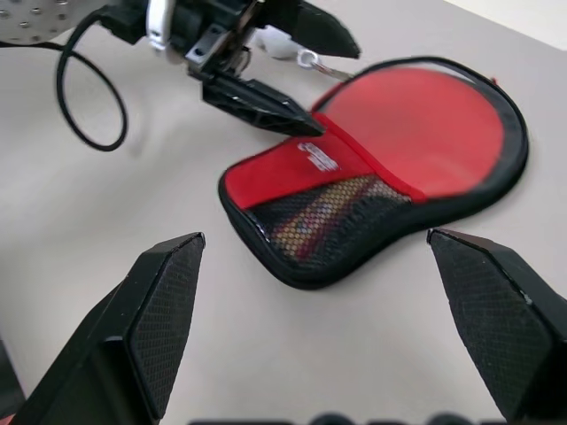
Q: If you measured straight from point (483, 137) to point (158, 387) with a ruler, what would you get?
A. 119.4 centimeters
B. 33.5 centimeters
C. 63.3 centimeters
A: B
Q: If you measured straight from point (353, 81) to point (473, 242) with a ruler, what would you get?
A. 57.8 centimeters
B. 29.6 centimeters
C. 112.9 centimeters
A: B
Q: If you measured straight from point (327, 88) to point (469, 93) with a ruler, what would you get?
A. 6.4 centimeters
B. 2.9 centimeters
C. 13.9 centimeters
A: C
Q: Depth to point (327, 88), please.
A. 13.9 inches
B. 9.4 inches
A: A
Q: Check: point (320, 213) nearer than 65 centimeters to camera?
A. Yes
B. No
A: A
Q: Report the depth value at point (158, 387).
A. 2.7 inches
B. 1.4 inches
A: A
